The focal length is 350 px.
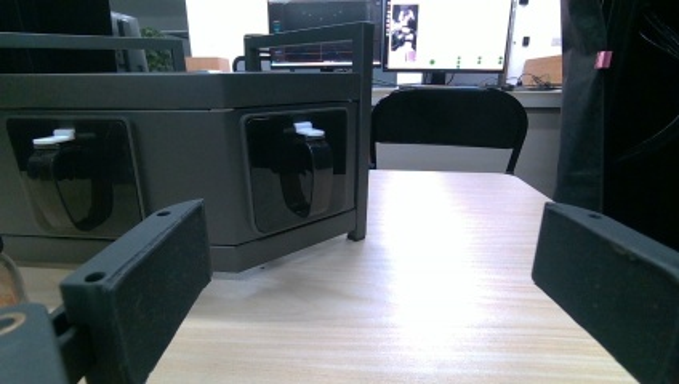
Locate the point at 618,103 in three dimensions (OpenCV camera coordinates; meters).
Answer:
(0.948, -0.303, 1.163)

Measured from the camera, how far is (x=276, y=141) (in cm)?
19.4

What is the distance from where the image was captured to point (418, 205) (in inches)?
13.92

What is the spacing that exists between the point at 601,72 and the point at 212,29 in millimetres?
4292

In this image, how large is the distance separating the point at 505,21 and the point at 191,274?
1.968 metres

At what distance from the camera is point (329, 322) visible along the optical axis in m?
0.173

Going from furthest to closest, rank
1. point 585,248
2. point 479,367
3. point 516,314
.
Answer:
point 516,314, point 479,367, point 585,248

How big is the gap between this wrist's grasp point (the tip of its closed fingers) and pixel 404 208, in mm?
241

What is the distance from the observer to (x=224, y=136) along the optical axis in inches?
6.96

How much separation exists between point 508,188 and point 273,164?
0.338 m

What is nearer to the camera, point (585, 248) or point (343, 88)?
point (585, 248)

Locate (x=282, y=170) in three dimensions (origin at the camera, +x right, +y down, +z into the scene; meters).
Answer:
(-0.032, -0.013, 0.201)

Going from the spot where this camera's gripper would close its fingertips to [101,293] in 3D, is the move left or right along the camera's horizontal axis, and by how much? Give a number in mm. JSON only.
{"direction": "left", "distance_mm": 48}

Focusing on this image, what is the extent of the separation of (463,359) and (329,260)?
111 millimetres

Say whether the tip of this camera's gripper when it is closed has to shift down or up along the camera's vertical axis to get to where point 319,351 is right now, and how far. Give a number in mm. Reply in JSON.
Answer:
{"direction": "down", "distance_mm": 62}

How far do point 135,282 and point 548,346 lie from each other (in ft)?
0.563

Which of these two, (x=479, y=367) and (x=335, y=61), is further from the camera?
(x=335, y=61)

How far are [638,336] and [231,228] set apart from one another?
0.170 meters

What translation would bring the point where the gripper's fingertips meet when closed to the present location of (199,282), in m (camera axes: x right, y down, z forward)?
(-0.046, 0.016, -0.019)

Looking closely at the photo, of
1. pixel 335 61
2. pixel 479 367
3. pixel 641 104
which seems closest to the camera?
pixel 479 367

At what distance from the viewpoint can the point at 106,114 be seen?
184mm

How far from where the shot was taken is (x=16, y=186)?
0.209m

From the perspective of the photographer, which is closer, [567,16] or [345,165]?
[345,165]

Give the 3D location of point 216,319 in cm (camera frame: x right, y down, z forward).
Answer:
(-6.1, 6.4, 17.6)

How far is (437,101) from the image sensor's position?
0.982 metres

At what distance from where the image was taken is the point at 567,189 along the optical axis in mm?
1239

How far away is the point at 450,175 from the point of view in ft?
1.582
